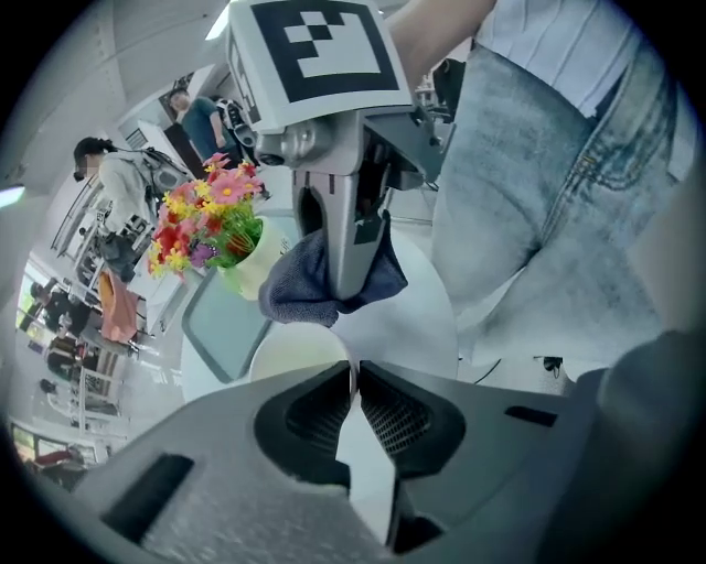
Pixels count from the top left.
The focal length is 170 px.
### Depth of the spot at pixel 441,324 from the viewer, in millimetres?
176mm

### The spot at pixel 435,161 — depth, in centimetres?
8cm

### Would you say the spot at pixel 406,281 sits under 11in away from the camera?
Yes

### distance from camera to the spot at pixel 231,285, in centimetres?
20cm

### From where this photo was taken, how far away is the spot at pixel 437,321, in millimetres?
179mm

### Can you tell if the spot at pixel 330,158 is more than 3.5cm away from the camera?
Yes

